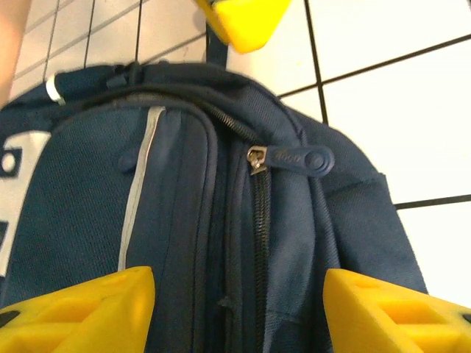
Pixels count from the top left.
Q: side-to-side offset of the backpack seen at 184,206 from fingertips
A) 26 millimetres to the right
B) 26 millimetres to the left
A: B) 26 millimetres to the left
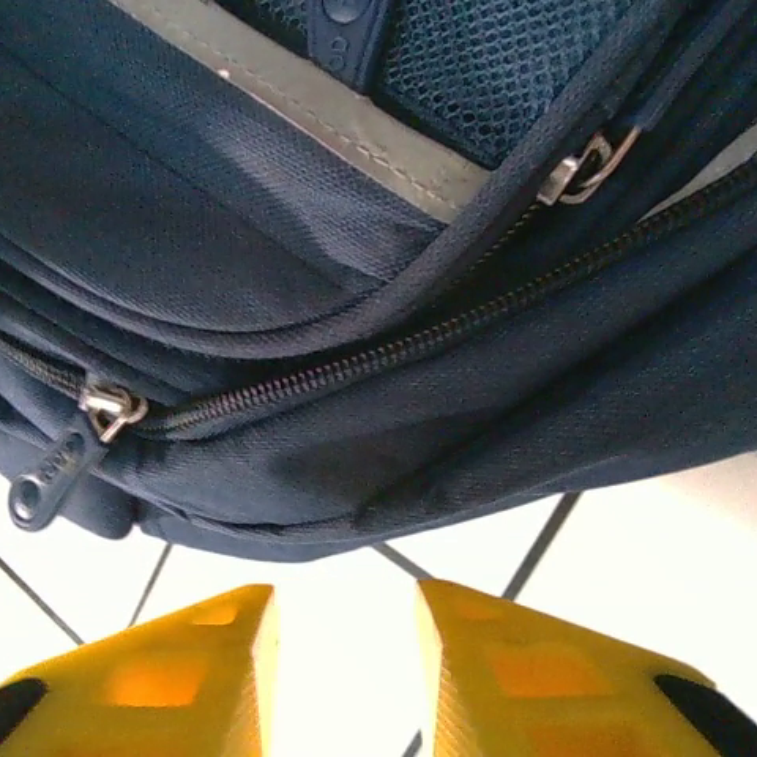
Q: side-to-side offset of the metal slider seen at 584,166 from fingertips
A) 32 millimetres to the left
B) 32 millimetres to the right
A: B) 32 millimetres to the right
